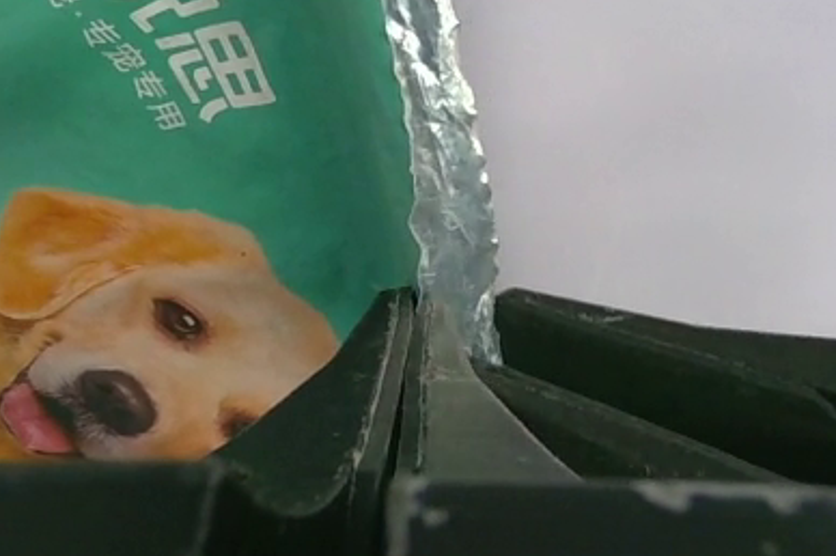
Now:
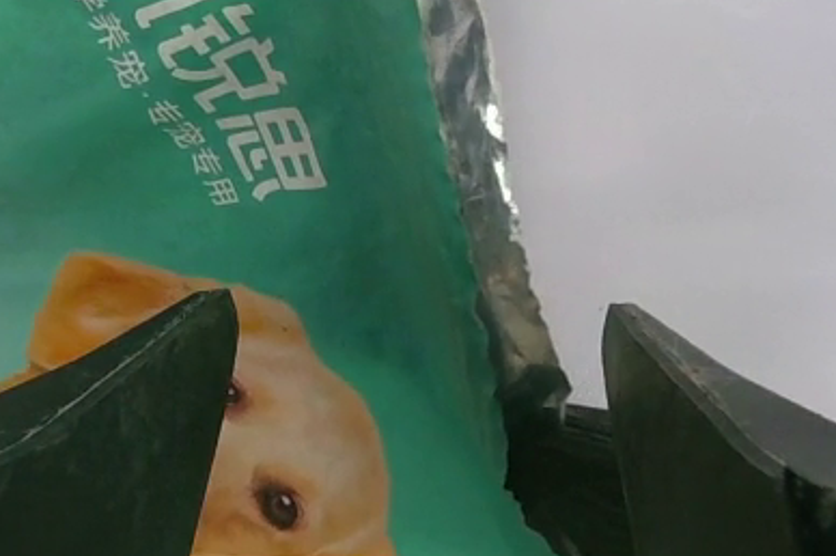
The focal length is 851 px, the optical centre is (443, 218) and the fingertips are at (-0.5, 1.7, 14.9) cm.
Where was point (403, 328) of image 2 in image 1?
[362, 243]
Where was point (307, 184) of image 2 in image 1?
[255, 100]
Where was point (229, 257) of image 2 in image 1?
[181, 183]
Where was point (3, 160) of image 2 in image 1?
out of view
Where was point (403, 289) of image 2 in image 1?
[357, 205]
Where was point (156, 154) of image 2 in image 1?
[95, 78]
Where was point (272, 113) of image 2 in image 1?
[213, 28]
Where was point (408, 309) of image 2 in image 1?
[362, 225]
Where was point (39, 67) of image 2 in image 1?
out of view
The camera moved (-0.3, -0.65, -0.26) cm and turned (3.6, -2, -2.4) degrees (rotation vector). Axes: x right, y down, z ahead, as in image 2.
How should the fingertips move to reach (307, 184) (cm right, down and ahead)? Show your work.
Match in image 1: (255, 100)
Lens distortion: small
With the camera's turn undone = (255, 100) rotated by (-3.6, 2, 2.4) degrees = (291, 148)
Shift in y = 148 − 184 = -36 px
Pixels from centre = 148 − 218 = -70 px
Depth = (focal length × move down − pixels from centre × move ahead) / shift = (851 × (-0.65) − (-70) × (-0.26)) / (-36) = (-553.15 − 18.2) / (-36) = -571.35 / (-36) = 15.9 cm
Right of the camera = (x − centre x) × depth / focal length = (307 − 443) × 15.9 / 851 = -2.5 cm
Down from the camera = (y − centre y) × depth / focal length = (184 − 218) × 15.9 / 851 = -0.6 cm
Offset = (right, down, depth) − fingertips = (-2.5, -0.6, 15.9) − (-0.5, 1.7, 14.9) = (-2.0, -2.3, 1.0) cm
Between the fingers? no
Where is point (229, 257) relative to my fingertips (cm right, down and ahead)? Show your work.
Match in image 1: (181, 183)
Lens distortion: small
With the camera's turn undone = (181, 183) rotated by (-3.6, 2, 2.4) degrees = (214, 226)
Shift in y = 226 − 257 = -31 px
Pixels from centre = 226 − 218 = 8 px
Depth = (focal length × move down − pixels from centre × move ahead) / shift = (851 × (-0.65) − 8 × (-0.26)) / (-31) = (-553.15 − (-2.08)) / (-31) = -551.07 / (-31) = 17.8 cm
Right of the camera = (x − centre x) × depth / focal length = (229 − 443) × 17.8 / 851 = -4.5 cm
Down from the camera = (y − centre y) × depth / focal length = (257 − 218) × 17.8 / 851 = 0.8 cm
Offset = (right, down, depth) − fingertips = (-4.5, 0.8, 17.8) − (-0.5, 1.7, 14.9) = (-4.0, -0.9, 2.9) cm
Between the fingers? no
